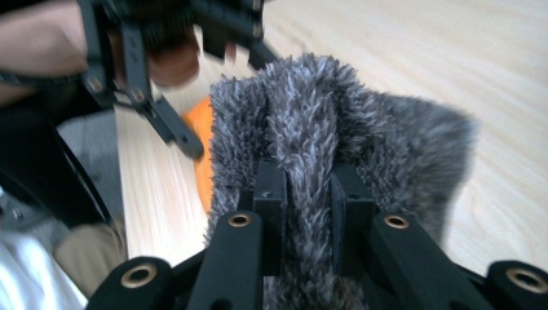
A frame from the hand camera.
more distant: the surface at [323, 284] or the surface at [337, 35]: The surface at [337, 35].
the surface at [512, 96] or the surface at [425, 156] nearer camera: The surface at [425, 156].
sensor-to-surface at [291, 138] distance: 3 inches.
